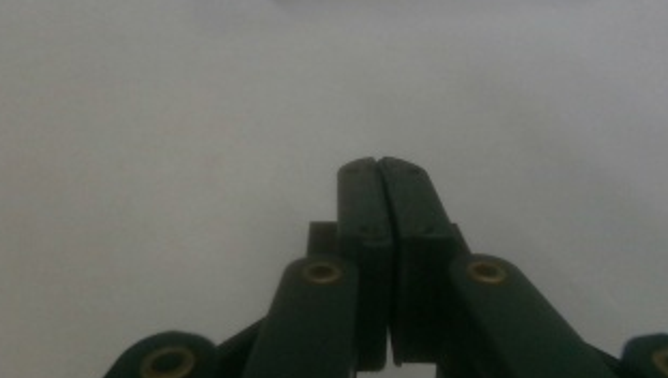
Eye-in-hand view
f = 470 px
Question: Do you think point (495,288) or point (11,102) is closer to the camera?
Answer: Point (495,288).

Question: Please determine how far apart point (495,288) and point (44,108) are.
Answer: Roughly 0.171 m.

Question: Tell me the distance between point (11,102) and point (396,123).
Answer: Roughly 0.142 m.

